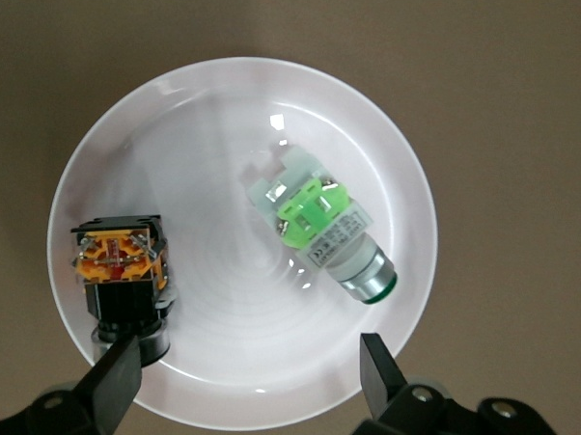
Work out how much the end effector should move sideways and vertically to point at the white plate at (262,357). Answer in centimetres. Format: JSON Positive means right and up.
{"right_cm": 0.5, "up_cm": -2.9}

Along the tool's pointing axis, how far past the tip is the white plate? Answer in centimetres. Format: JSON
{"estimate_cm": 3.8}

